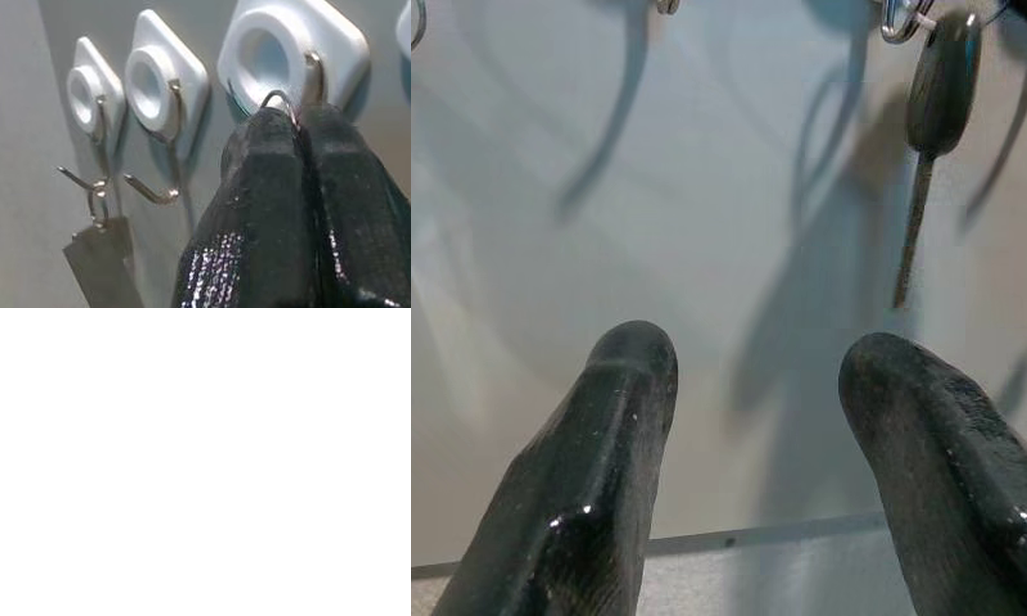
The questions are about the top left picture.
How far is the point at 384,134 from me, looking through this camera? Approx. 10.9 cm
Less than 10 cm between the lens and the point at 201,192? No
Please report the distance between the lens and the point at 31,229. Approx. 39.7 cm
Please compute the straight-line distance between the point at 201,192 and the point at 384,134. Approx. 8.1 cm
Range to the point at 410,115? Approx. 10.2 cm
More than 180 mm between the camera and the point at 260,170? No
